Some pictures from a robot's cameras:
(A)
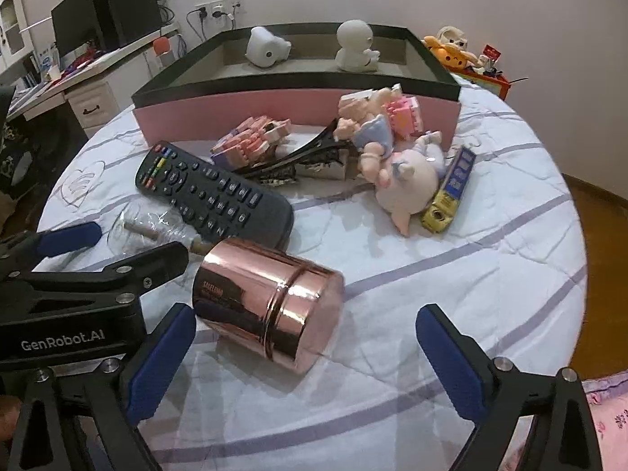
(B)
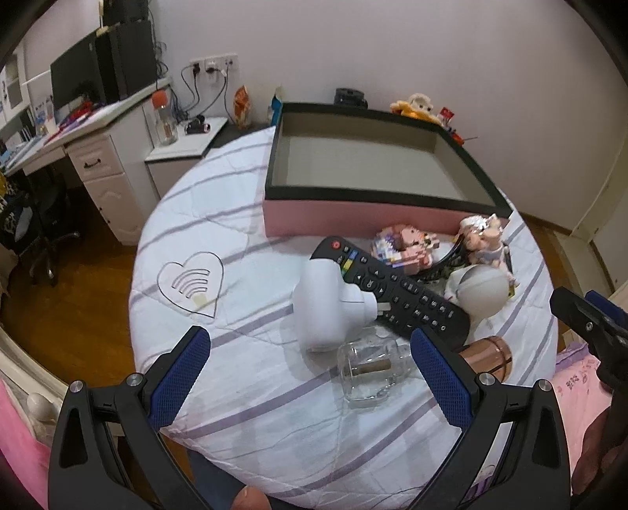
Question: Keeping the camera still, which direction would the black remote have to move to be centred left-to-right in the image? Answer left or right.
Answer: Left

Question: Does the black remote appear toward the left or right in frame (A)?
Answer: Left

